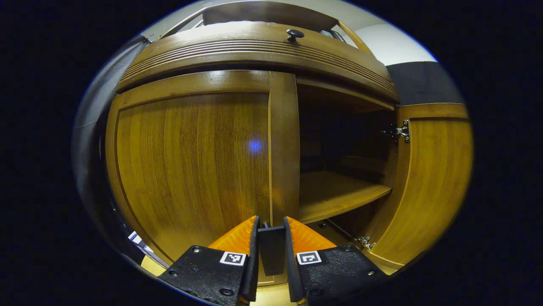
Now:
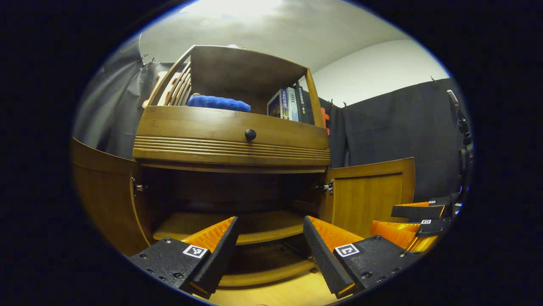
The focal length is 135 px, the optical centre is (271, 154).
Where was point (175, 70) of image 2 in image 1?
[186, 20]
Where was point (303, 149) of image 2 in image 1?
[368, 71]
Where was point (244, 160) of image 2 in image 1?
[291, 60]
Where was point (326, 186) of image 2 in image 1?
[398, 129]
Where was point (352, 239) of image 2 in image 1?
on the gripper
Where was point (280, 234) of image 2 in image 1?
[343, 204]
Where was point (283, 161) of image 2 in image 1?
[350, 75]
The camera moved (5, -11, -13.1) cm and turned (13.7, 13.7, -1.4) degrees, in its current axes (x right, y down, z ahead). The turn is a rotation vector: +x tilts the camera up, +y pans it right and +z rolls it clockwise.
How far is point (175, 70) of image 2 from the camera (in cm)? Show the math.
In image 1: (186, 20)
Lens distortion: too large to triangulate
Depth by eye ~ 28.3 cm
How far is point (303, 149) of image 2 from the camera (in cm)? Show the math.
In image 1: (368, 71)
Lens distortion: too large to triangulate
Depth by eye ~ 36.1 cm
